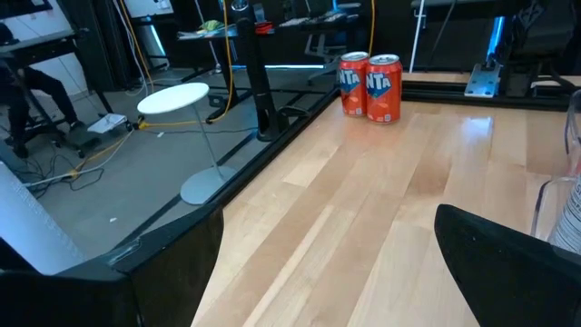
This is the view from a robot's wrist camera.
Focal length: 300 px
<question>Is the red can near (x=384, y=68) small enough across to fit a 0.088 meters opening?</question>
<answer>Yes.</answer>
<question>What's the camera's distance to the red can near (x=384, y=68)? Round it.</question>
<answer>~53 centimeters.</answer>
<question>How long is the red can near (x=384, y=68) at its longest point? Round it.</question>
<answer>~13 centimeters.</answer>
